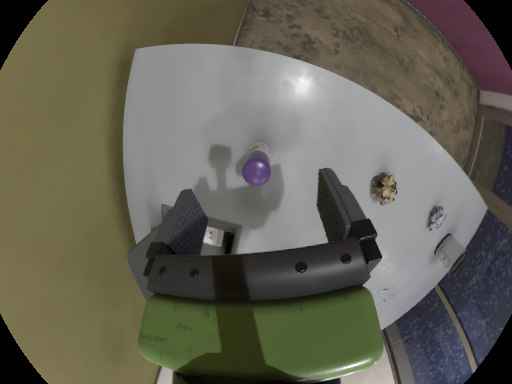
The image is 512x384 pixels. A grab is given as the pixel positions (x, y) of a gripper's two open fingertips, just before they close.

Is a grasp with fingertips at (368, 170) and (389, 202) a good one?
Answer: Yes

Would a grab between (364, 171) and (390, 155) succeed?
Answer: No

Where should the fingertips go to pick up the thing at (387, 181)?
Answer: [[380, 163], [381, 206]]

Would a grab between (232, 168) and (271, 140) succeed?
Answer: Yes

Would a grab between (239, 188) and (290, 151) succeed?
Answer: Yes

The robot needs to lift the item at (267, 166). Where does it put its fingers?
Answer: [[234, 159], [280, 166]]

